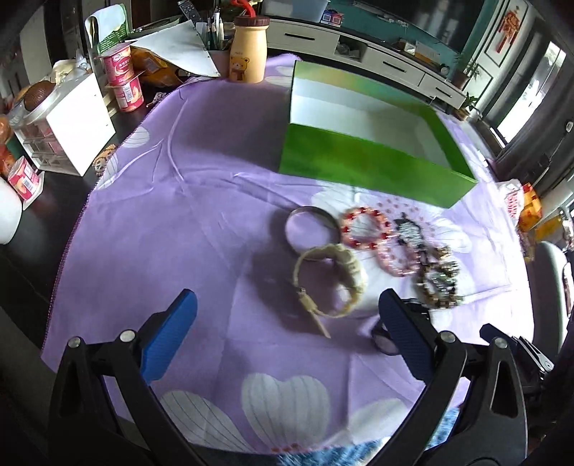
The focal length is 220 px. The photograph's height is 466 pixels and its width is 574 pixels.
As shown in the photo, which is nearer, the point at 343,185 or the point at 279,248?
the point at 279,248

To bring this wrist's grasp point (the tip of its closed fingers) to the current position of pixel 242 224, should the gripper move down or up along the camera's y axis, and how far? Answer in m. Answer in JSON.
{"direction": "up", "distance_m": 0.038}

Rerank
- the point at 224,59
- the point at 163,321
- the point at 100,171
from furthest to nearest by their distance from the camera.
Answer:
the point at 224,59 → the point at 100,171 → the point at 163,321

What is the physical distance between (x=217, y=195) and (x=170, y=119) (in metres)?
0.173

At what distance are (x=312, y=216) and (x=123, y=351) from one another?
8.16 inches

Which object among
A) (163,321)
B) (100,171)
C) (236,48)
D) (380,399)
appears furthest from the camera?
(236,48)

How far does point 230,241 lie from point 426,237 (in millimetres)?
243

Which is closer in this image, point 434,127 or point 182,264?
point 182,264

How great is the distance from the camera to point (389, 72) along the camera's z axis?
1423 millimetres

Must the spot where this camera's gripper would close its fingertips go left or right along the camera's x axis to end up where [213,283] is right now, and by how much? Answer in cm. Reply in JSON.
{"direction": "left", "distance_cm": 6.5}

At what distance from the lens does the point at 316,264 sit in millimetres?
209

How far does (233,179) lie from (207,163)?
0.041 m

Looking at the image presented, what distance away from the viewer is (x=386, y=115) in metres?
0.360

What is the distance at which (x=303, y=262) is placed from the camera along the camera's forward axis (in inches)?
8.17

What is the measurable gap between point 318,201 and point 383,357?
0.589 feet

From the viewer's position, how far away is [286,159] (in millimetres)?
232

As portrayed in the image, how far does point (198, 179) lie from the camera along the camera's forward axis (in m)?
0.229

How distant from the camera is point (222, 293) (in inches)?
7.11

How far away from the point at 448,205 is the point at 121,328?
0.445 meters

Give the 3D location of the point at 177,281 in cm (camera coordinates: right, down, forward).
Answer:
(-9.8, 4.9, 17.7)

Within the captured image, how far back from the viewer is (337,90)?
331 millimetres

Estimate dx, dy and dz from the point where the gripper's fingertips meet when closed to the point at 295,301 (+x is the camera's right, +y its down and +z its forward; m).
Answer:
(0.008, 0.032, 0.058)

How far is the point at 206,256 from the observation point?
19.3cm

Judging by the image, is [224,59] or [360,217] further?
[224,59]

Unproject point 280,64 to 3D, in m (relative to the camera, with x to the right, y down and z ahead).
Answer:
(-0.016, -0.393, 0.427)

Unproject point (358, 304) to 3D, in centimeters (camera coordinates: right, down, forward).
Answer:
(6.9, 7.5, 19.6)

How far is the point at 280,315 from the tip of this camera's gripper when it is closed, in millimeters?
65
